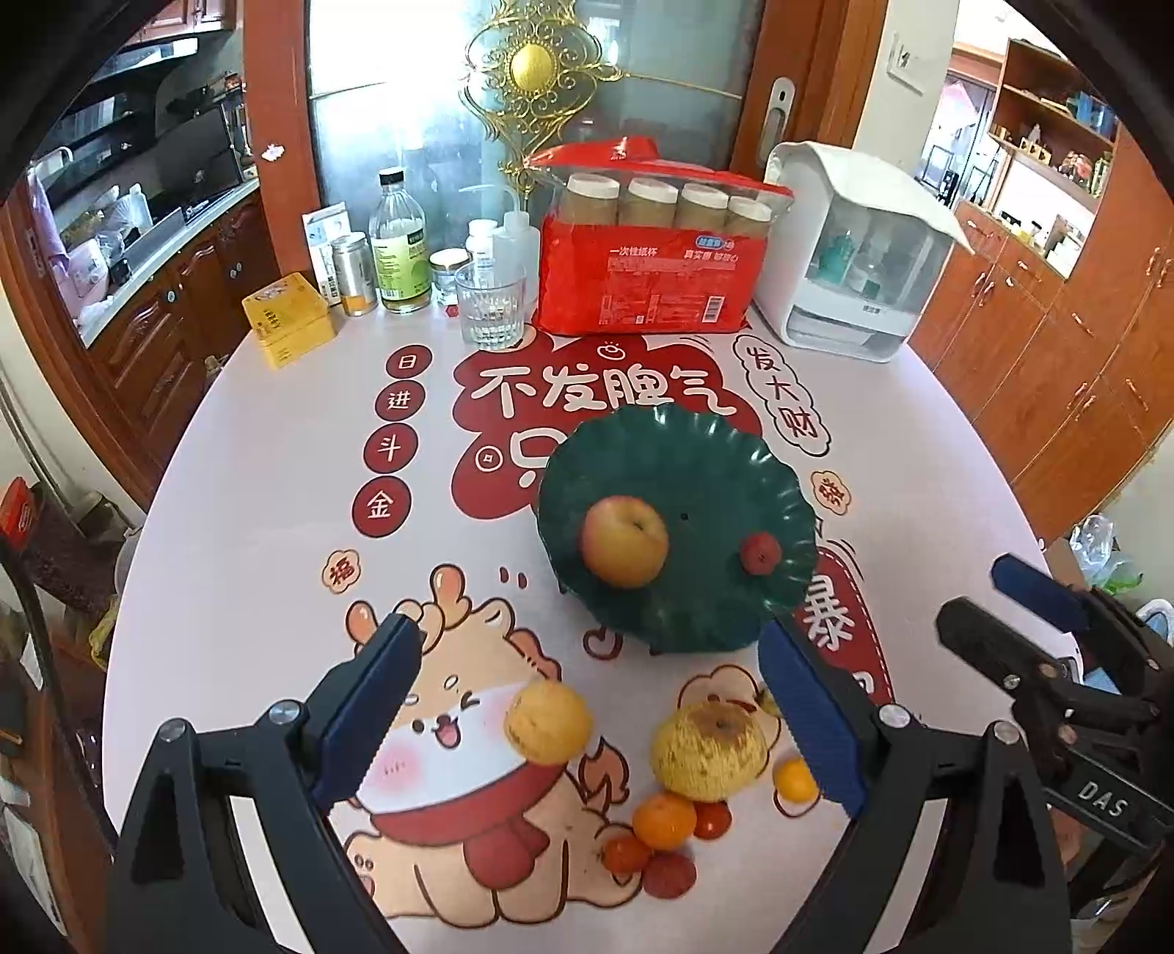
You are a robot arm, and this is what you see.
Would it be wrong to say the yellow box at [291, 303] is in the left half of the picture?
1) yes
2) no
2
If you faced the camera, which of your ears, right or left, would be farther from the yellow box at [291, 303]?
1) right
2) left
2
